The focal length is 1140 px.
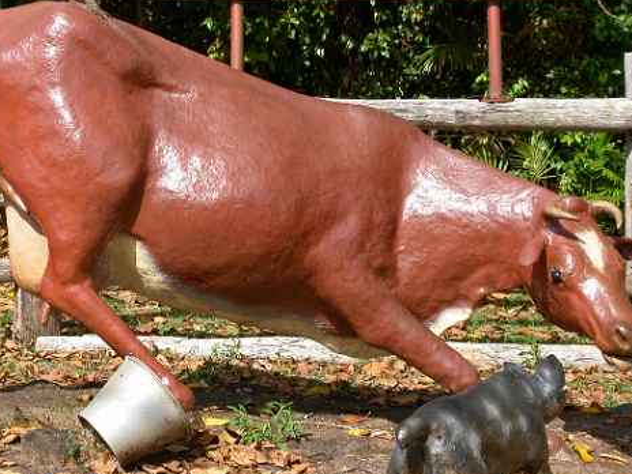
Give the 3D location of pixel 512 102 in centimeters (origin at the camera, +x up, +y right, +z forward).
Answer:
(80, 117, 694)

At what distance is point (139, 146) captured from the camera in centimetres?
453

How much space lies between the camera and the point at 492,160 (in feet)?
33.7

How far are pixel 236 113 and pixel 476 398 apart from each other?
1693 millimetres

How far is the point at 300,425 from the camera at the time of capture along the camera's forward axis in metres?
5.10

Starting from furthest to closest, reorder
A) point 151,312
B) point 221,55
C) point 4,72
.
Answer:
point 221,55 > point 151,312 > point 4,72

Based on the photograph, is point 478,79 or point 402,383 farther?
point 478,79

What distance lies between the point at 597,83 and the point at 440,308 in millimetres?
6225

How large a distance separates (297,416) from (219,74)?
64.0 inches

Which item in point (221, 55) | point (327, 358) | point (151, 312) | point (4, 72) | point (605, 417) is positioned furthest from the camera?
point (221, 55)

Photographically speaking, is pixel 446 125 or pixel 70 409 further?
pixel 446 125

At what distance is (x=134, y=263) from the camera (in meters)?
4.64

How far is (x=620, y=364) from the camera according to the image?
484 cm

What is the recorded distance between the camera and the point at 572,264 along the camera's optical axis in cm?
471

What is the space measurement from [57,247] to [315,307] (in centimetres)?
111

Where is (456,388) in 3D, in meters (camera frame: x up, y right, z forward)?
(-0.62, 0.57, 4.74)

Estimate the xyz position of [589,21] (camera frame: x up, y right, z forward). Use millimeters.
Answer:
(1996, 2515, 10762)

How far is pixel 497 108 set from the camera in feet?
22.5

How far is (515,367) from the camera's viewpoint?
3999mm

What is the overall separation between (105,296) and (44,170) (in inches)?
186

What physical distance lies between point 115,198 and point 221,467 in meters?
1.15

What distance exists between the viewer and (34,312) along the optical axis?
7.02m

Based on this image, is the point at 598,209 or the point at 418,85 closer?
the point at 598,209
